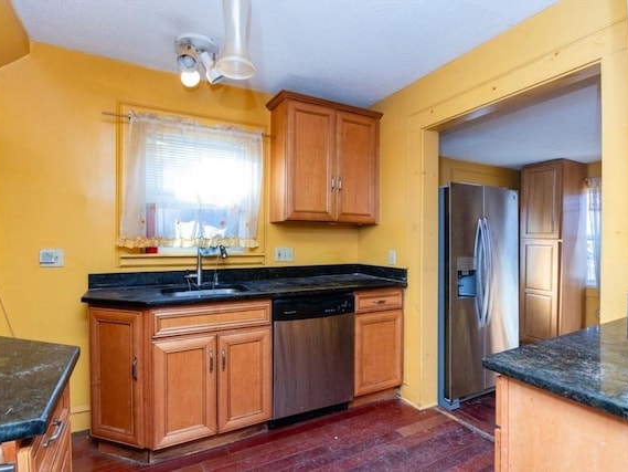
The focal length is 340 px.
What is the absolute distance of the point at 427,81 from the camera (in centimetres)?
243

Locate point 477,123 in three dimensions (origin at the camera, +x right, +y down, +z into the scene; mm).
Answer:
(1400, -967, 2948)

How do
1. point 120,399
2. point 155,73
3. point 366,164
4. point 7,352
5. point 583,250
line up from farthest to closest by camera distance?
point 583,250
point 366,164
point 155,73
point 120,399
point 7,352

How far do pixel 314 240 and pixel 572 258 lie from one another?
3.34 metres

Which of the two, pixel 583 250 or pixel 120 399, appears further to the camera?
pixel 583 250

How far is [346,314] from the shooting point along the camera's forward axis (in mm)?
2341

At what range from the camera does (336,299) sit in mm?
2310

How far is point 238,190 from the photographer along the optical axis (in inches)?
100.0

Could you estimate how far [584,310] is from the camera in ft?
14.1

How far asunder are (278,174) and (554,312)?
3.71m

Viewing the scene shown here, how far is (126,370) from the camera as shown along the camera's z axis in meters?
1.84

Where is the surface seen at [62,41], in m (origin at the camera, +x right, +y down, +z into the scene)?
(-1.51, -1.16, 1.98)

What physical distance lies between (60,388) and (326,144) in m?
2.20

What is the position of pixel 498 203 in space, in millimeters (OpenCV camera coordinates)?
(1498, -261, 2800)

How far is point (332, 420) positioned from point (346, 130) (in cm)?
212

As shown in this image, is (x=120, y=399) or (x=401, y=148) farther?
(x=401, y=148)

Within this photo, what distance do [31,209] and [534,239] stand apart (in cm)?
501

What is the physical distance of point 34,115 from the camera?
6.58 ft

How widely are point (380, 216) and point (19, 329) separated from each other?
8.49ft

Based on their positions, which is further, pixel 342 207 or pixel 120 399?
pixel 342 207

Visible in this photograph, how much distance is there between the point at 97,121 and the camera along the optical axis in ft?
7.09

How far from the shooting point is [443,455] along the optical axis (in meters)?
1.95

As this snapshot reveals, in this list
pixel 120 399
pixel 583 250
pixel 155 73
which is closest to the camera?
pixel 120 399
